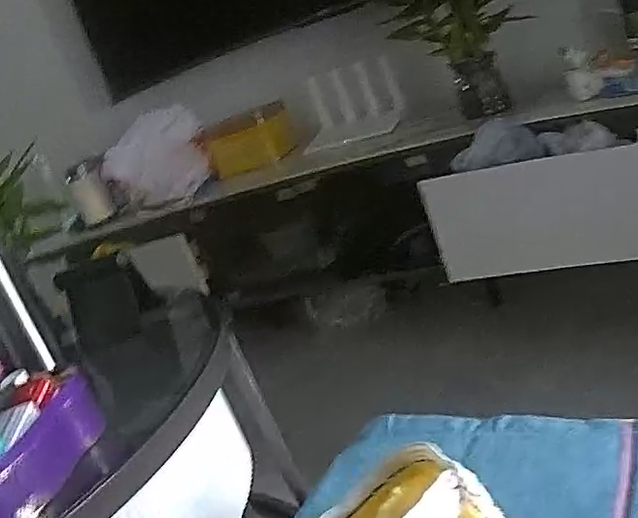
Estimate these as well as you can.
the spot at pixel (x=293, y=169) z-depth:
155.1cm
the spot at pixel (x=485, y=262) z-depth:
128.6cm
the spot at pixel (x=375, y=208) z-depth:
147.9cm
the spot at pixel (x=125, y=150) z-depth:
165.3cm
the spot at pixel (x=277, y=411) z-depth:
151.3cm
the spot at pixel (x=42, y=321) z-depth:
84.6cm
